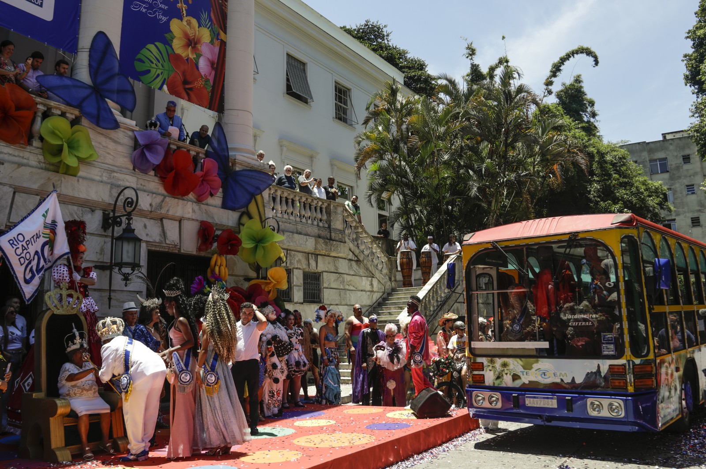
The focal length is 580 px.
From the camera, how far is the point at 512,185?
23438 mm

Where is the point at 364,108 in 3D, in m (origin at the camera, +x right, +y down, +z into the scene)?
(0.55, -6.16, 28.22)

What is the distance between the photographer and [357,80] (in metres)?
27.9

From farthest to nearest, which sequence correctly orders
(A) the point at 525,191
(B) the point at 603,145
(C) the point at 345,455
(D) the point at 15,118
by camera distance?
(B) the point at 603,145 → (A) the point at 525,191 → (D) the point at 15,118 → (C) the point at 345,455

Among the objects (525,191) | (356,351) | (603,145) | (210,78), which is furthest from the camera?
(603,145)

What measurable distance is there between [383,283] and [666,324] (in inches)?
481

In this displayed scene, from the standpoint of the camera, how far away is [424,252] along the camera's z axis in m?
20.3

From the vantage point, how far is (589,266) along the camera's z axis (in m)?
7.41

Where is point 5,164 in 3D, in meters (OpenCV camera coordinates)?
(-5.46, -1.11, 9.08)

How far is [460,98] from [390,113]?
3050 mm

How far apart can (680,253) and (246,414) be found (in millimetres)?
7168

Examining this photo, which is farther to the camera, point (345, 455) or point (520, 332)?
point (520, 332)

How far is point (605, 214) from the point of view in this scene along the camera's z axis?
7.65m

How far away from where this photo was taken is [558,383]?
7.36 m

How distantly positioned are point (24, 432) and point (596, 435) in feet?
25.2

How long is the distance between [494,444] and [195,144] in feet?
29.7

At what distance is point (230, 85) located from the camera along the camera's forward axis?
14.5 metres

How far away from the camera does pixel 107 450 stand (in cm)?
691

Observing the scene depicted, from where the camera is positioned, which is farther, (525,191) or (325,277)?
(525,191)

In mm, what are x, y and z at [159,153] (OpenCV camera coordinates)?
(-3855, -1617, 11523)

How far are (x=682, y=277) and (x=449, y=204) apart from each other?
51.0ft

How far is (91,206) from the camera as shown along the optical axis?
10422 mm

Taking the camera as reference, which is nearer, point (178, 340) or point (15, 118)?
point (178, 340)
